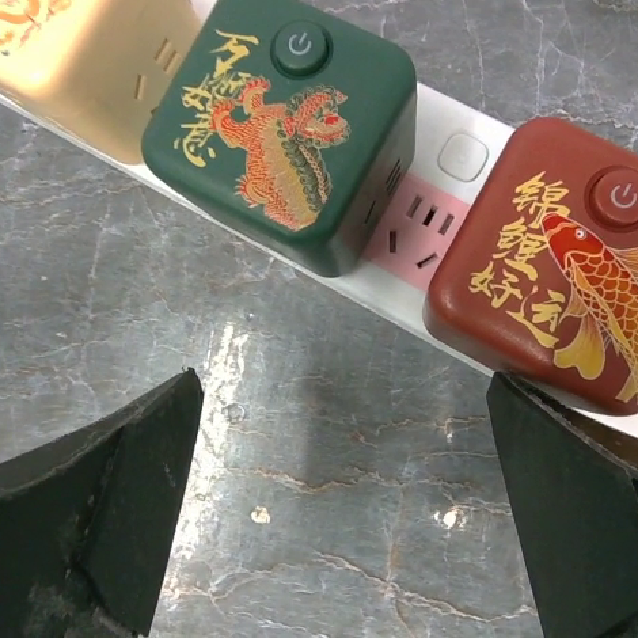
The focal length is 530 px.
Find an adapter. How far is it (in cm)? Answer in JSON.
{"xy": [280, 128], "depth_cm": 12.8}
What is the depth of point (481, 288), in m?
0.116
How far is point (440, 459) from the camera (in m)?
0.203
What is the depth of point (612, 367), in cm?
11.2
